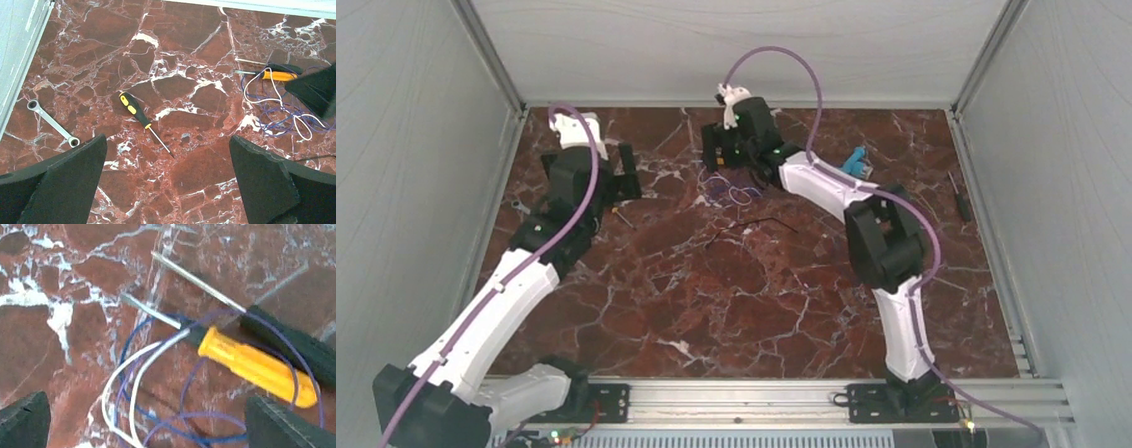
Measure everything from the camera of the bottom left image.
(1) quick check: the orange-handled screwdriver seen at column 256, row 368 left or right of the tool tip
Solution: Right, I think.
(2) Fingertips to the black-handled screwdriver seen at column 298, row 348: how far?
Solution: It's 12.6 centimeters.
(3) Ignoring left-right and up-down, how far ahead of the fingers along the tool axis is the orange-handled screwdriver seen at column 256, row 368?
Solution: Around 6.0 centimeters to go.
